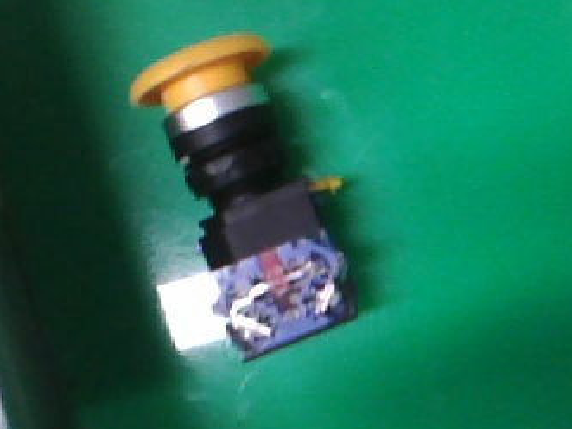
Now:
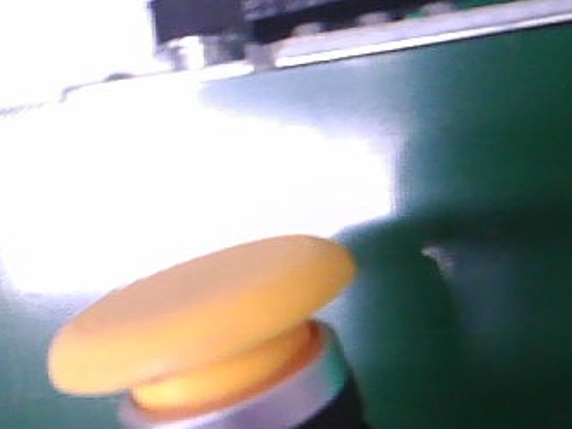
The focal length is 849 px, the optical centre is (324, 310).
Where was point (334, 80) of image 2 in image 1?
out of view
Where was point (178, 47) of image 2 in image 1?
out of view
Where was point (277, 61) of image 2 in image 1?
out of view
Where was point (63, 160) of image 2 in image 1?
out of view
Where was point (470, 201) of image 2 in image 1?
out of view
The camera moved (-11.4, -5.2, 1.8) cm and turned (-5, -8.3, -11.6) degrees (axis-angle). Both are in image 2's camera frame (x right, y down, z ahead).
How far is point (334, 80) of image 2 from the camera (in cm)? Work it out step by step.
In image 1: out of view, so can't triangulate
Estimated depth ≈ 17.8 cm
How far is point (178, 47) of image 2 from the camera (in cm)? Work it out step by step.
In image 1: out of view, so can't triangulate
Estimated depth ≈ 21.5 cm
